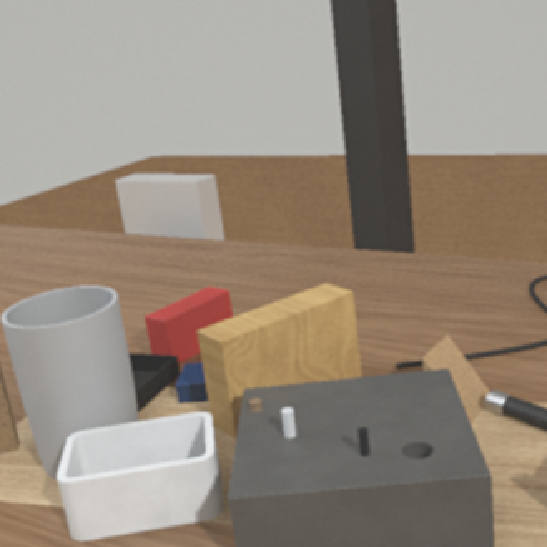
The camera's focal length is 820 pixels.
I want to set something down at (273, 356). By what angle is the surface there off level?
90 deg
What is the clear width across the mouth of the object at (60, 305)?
8.9 cm
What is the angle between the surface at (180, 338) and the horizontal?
90 deg
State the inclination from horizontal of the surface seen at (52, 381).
89 deg
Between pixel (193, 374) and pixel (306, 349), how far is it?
12.9 cm
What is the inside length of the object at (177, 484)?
10.4 cm
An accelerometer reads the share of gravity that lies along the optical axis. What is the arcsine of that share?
18 deg
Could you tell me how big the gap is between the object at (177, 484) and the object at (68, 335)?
0.6 cm
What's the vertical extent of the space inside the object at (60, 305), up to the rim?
13.4 cm
